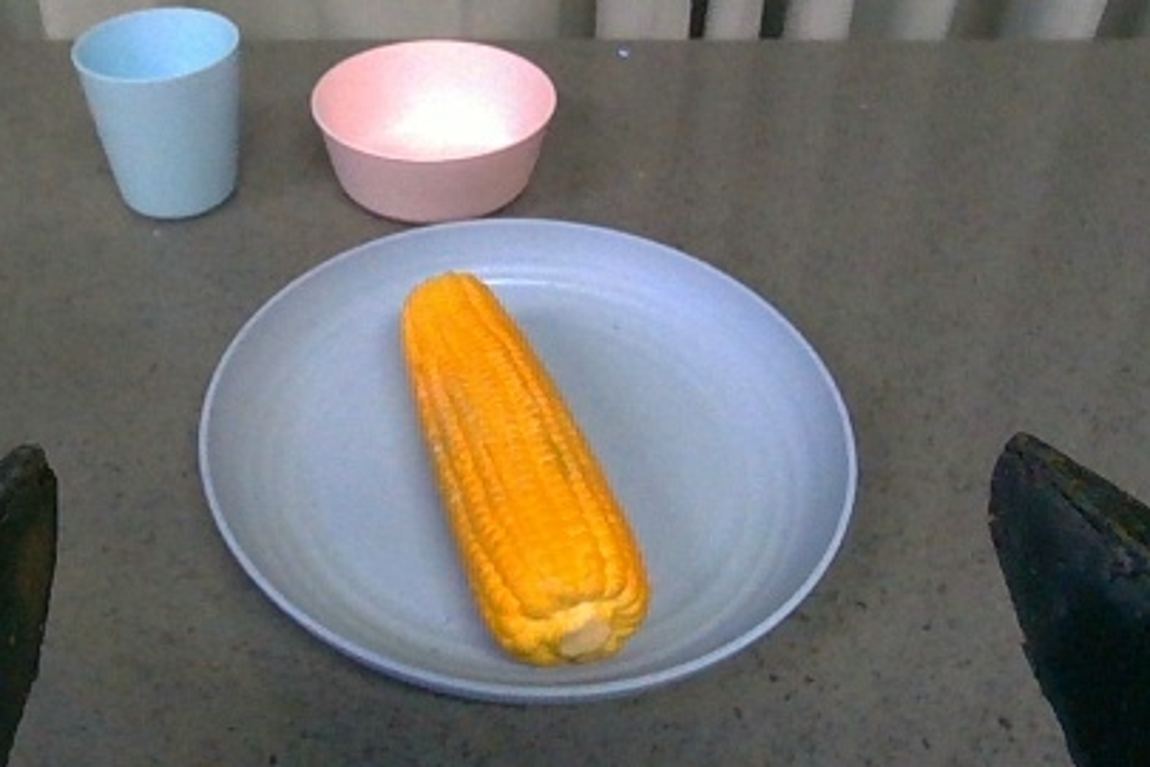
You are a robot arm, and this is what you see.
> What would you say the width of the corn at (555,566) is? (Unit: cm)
Approx. 4.9 cm.
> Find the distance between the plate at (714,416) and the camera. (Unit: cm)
Approx. 42.7 cm.
